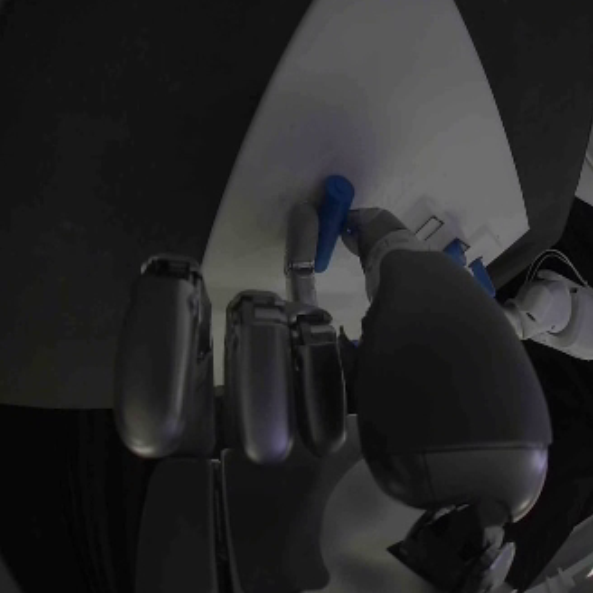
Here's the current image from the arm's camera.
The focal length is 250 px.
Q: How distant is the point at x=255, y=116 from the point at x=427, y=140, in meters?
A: About 0.088 m, straight-line.
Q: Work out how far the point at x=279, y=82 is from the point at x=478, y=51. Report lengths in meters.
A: They're about 0.092 m apart.
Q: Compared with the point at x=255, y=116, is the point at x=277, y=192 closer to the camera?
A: Nope
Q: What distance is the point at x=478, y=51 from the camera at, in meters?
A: It's 0.066 m away.
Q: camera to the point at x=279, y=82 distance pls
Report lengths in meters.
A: The depth is 0.074 m.
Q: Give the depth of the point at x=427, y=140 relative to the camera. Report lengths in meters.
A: It's roughly 0.105 m from the lens.
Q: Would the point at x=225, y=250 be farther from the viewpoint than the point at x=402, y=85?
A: Yep
